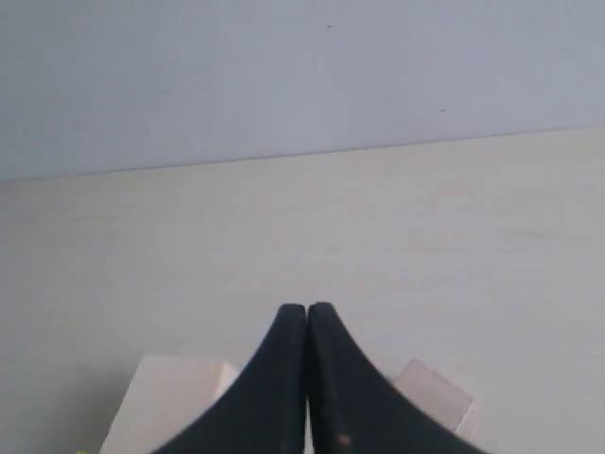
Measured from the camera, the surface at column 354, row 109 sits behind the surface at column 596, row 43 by 126 millimeters.
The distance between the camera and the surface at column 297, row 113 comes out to 571 millimeters.
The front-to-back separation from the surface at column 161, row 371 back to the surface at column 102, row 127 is 322 millimeters.
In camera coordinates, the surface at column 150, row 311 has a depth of 532 millimeters.
